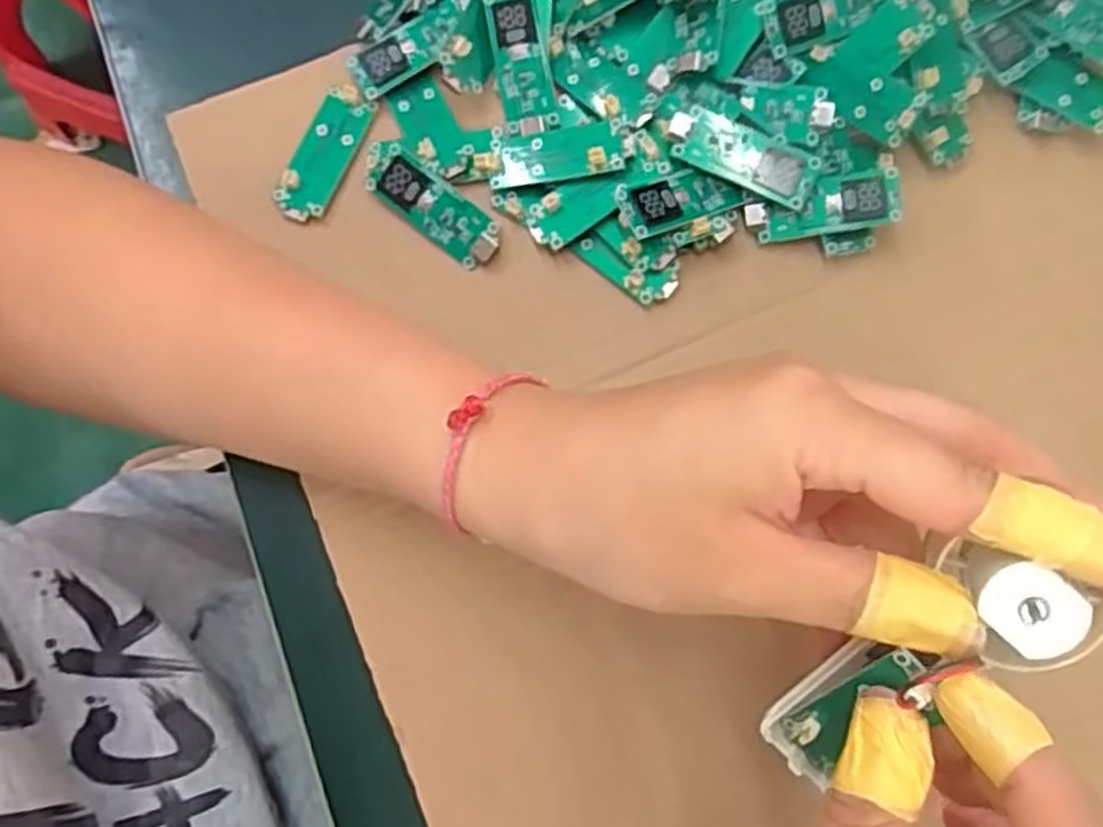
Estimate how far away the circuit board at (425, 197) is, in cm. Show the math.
Edges: (371, 157), (495, 256)
Real size ≈ 5.5 cm
Size in the image = √((495 − 371)² + (256 − 157)²) = 159 px
Focal length ≈ 860 px
Distance = focal length × real size ÷ size in the image = 860 × 5.5 ÷ 159 = 29.7 cm
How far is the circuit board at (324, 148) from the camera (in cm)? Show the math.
Edges: (358, 94), (289, 220)
Real size ≈ 5.1 cm
Size in the image = √((358 − 289)² + (220 − 94)²) = 144 px
Distance = focal length × real size ÷ size in the image = 860 × 5.1 ÷ 144 = 30.5 cm
